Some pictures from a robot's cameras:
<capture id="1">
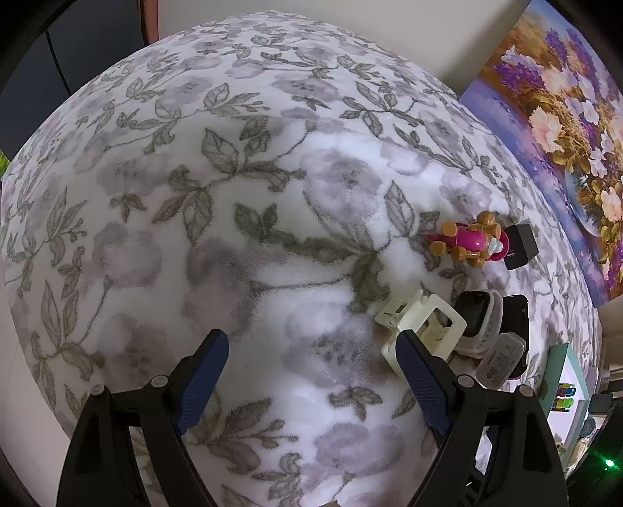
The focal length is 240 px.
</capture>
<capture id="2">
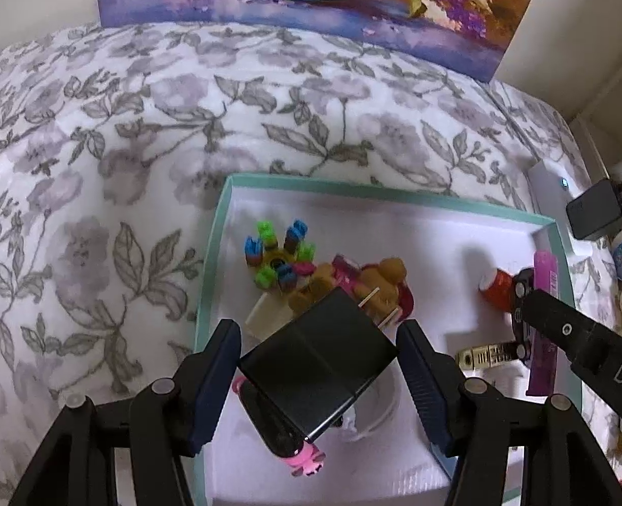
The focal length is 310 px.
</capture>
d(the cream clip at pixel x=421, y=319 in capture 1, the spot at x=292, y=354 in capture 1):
79mm
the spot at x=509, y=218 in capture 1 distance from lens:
206mm
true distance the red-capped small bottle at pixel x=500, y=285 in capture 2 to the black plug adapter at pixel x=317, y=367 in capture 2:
171mm
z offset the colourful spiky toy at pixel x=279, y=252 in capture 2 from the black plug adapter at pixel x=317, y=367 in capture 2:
71mm
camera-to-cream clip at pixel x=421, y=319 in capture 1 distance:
130mm
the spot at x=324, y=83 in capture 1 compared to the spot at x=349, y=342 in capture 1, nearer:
the spot at x=349, y=342 in capture 1
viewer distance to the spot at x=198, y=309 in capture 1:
129mm
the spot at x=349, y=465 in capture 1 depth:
117mm
